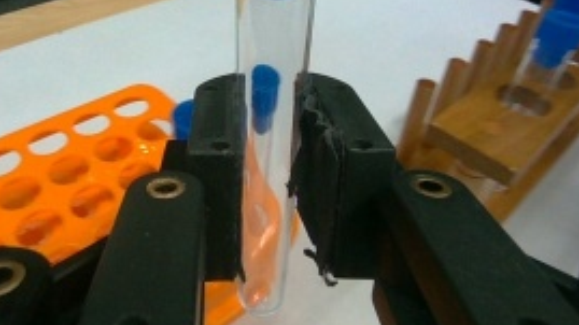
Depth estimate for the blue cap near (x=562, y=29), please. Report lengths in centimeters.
About 17.8 cm
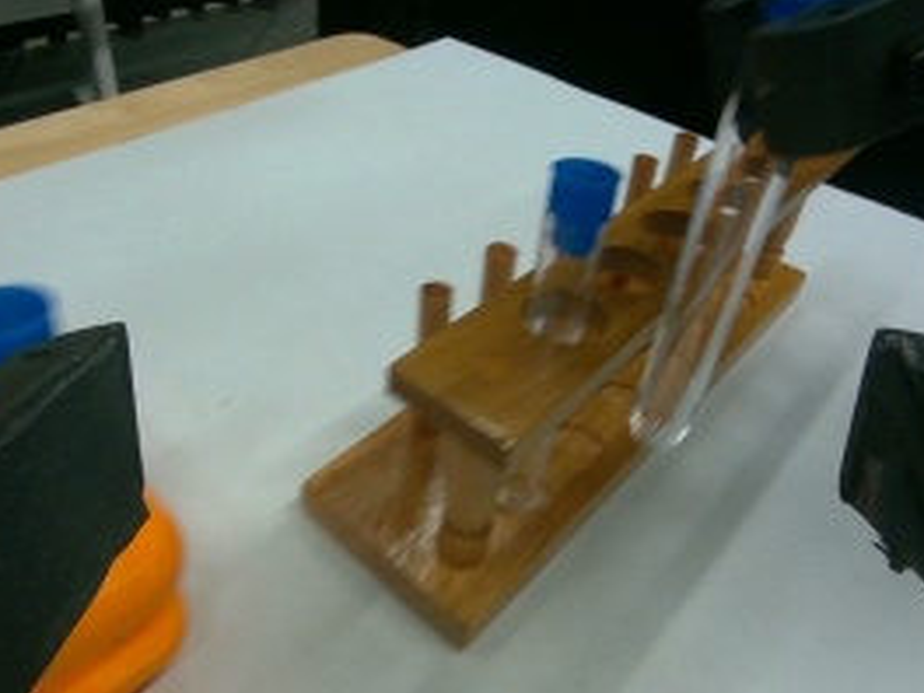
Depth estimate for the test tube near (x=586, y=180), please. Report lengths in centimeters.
About 17.3 cm
